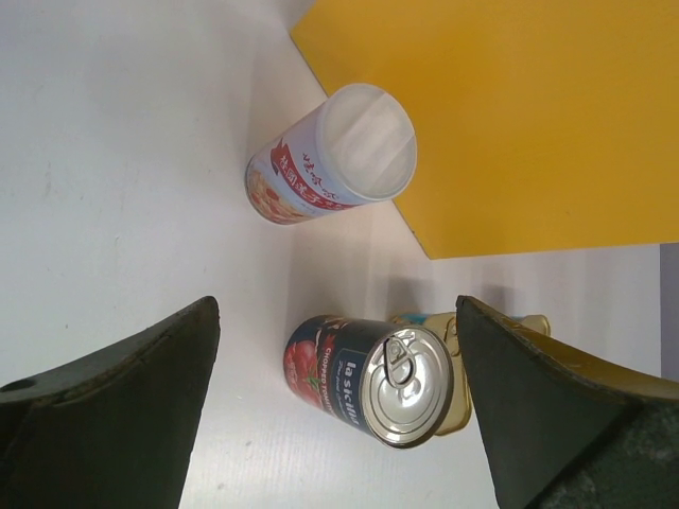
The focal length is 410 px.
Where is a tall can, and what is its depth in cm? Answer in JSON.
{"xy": [378, 375], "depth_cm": 24.3}
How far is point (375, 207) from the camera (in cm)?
38.0
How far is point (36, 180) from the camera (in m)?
0.243
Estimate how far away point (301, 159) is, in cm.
23.5
